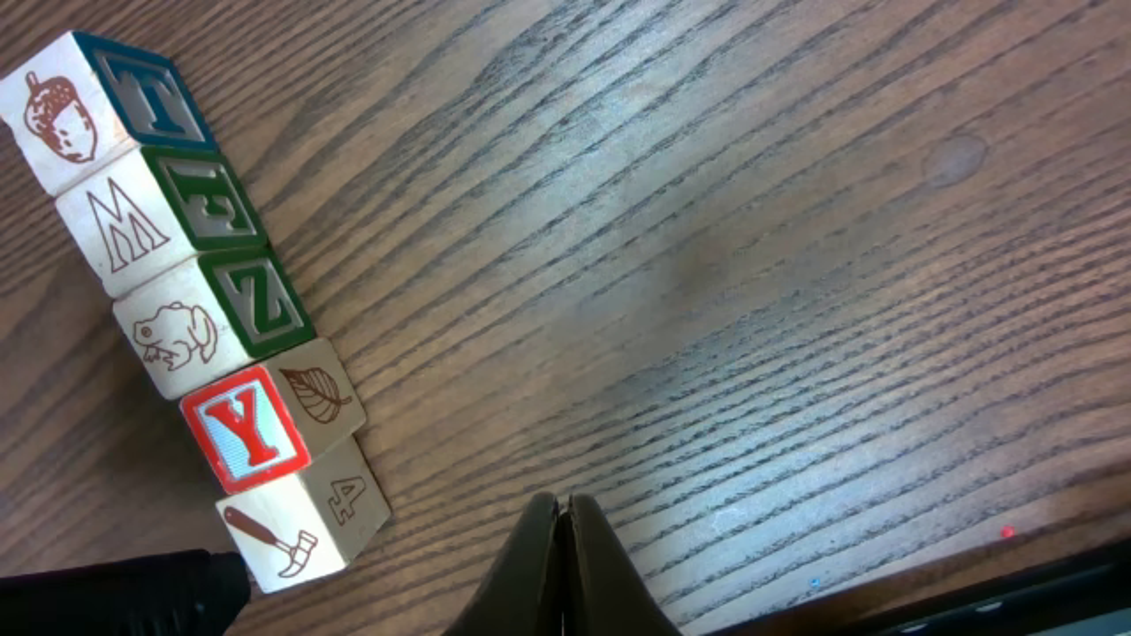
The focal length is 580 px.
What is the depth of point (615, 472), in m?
0.17
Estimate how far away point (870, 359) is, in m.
0.15
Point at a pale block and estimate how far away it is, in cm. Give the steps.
Pixel: (273, 414)
Edge pixels: (252, 364), (299, 469)
Size in the image = √((299 − 252)² + (469 − 364)²) = 115 px
Real size ≈ 3.0 cm
Distance = focal length × real size / size in the image = 580 × 3.0 / 115 = 15.1 cm
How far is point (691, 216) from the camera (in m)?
0.15
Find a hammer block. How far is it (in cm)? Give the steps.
Pixel: (304, 522)
Edge pixels: (287, 476), (333, 571)
Size in the image = √((333 − 287)² + (571 − 476)²) = 106 px
Real size ≈ 2.9 cm
Distance = focal length × real size / size in the image = 580 × 2.9 / 106 = 15.9 cm
